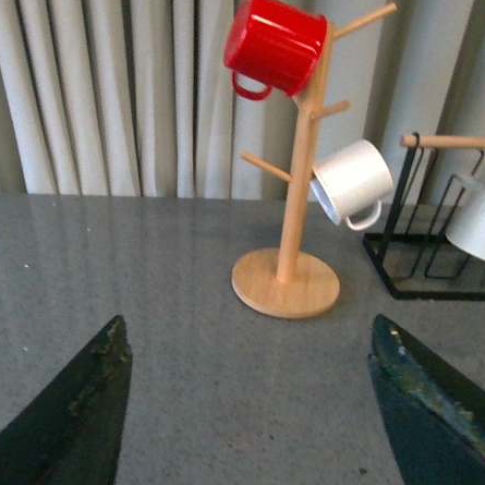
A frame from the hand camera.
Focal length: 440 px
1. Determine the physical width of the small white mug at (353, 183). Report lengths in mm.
The real-world width of the small white mug at (353, 183) is close to 79 millimeters.
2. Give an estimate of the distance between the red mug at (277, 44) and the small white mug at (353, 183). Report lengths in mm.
The vector from the red mug at (277, 44) to the small white mug at (353, 183) has a length of 162 millimeters.
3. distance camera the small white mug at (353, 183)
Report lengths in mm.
The z-distance from the camera to the small white mug at (353, 183) is 439 millimeters.
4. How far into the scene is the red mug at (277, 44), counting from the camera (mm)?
The red mug at (277, 44) is at a depth of 359 millimeters.
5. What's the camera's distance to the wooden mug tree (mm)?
Relative to the camera, the wooden mug tree sits at a depth of 451 millimeters.
